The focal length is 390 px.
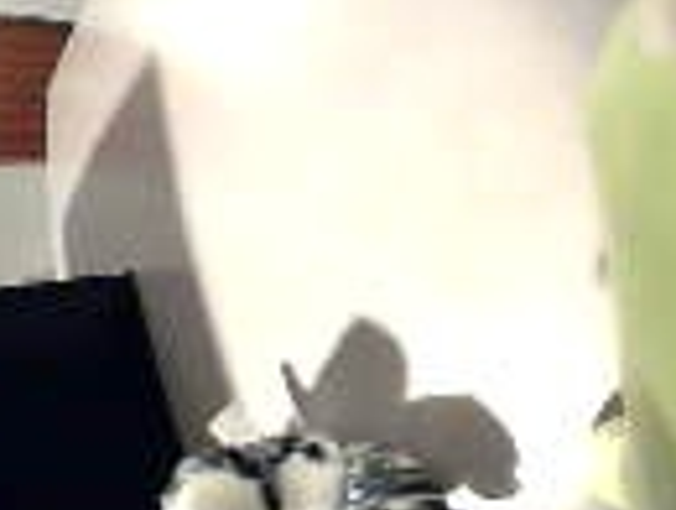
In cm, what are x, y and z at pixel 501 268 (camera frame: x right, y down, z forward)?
(5.3, 0.3, 12.0)

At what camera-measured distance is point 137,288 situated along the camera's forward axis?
305mm

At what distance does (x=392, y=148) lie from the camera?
0.146m

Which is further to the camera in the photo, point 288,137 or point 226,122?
point 226,122

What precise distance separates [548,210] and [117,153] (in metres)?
0.351

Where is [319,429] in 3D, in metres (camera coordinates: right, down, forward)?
(-0.010, 0.084, 0.178)

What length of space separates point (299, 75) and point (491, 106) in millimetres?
96

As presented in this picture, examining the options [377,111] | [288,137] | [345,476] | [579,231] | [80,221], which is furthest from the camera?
[80,221]

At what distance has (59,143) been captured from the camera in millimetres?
489

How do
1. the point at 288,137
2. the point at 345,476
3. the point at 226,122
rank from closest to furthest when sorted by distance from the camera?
1. the point at 345,476
2. the point at 288,137
3. the point at 226,122

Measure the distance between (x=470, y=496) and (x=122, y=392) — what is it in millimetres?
254

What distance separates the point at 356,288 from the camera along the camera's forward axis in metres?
0.160

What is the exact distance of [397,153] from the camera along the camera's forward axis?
0.475ft

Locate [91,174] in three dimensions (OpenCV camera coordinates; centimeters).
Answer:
(-26.4, -9.1, 38.4)

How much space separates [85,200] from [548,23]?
1.480ft

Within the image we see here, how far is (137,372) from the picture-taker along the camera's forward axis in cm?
27.8

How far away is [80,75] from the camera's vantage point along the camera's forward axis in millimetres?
429

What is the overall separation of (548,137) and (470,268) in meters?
0.049

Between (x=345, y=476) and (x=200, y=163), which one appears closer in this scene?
(x=345, y=476)

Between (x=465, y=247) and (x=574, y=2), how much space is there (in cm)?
9.0

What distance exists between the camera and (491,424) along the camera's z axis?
122 millimetres

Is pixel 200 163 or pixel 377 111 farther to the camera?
pixel 200 163

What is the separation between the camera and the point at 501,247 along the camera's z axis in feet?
0.394
